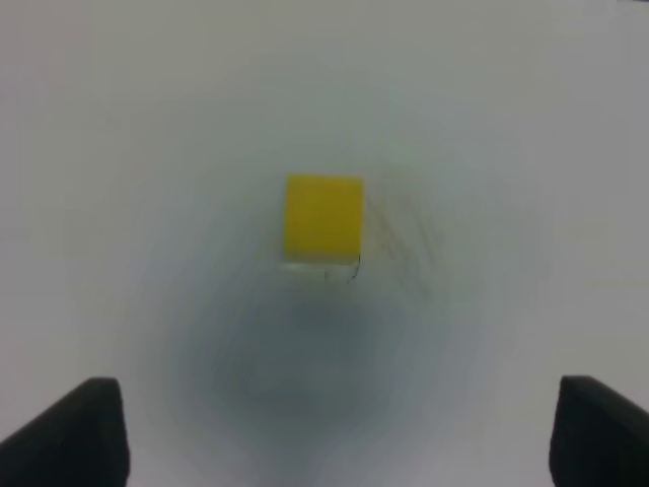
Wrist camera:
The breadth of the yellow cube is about 40 mm.
